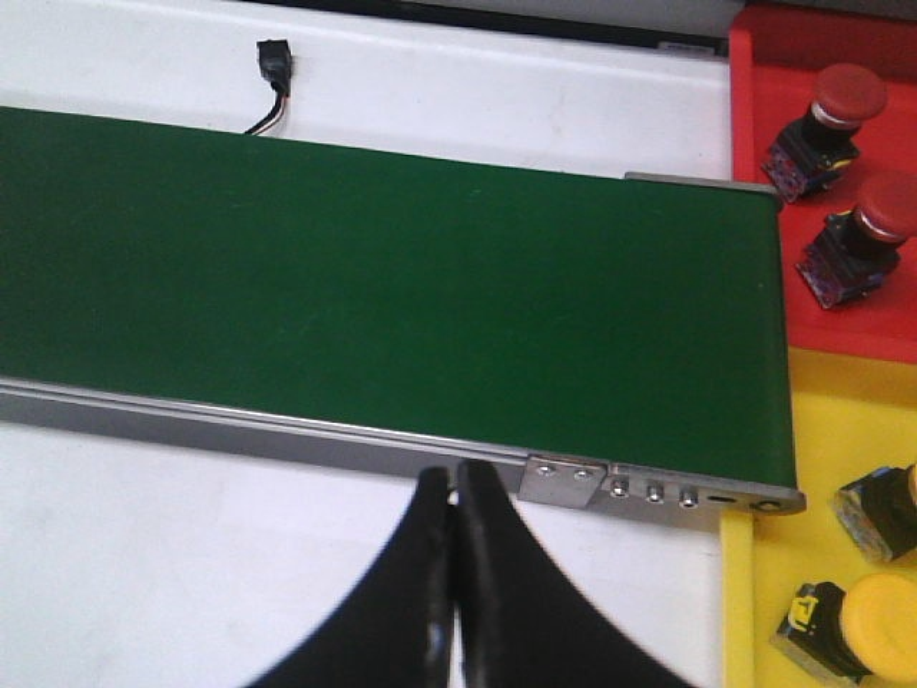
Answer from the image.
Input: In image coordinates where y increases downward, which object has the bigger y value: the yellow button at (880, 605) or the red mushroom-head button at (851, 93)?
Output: the yellow button
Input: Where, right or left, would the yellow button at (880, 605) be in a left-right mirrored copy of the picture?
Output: left
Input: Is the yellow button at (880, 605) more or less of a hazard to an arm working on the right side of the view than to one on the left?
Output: more
